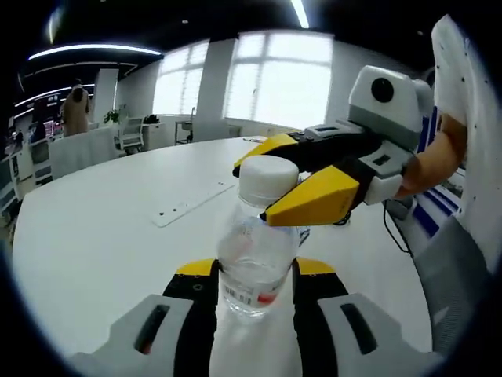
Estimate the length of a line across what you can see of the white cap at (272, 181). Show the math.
Physical size ≈ 3.0 cm
Opposite edges: (239, 181), (297, 181)
Apparent size = 297 − 239 = 58 px
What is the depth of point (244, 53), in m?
2.219
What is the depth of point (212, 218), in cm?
33.9
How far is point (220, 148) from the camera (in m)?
1.003
